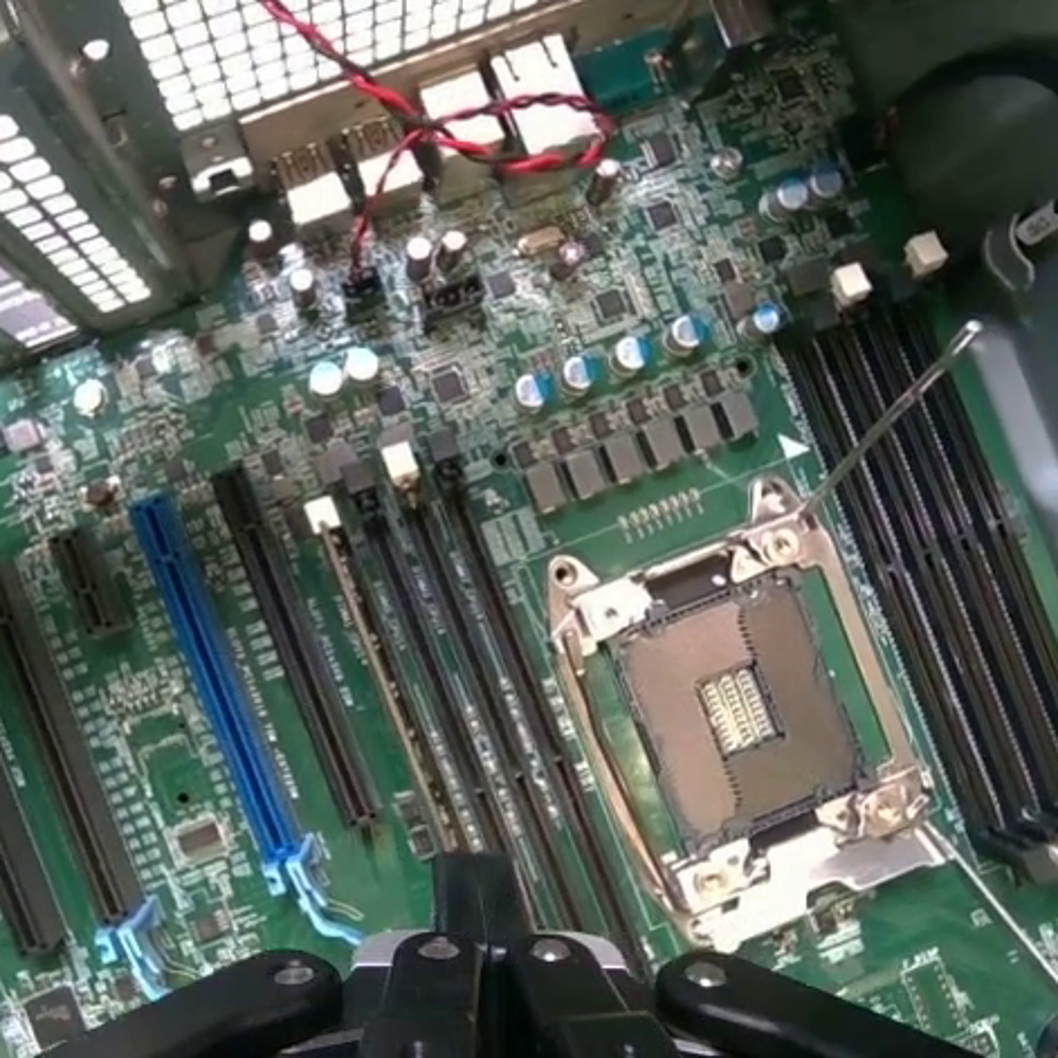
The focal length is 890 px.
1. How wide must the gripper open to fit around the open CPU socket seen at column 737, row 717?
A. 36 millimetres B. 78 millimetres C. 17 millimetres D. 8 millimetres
B
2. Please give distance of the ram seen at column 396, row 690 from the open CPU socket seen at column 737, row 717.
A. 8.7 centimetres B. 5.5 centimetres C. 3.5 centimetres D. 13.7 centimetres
A
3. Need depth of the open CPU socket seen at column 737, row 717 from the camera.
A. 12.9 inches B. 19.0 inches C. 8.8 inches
C
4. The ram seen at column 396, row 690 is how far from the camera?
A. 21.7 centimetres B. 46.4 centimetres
A
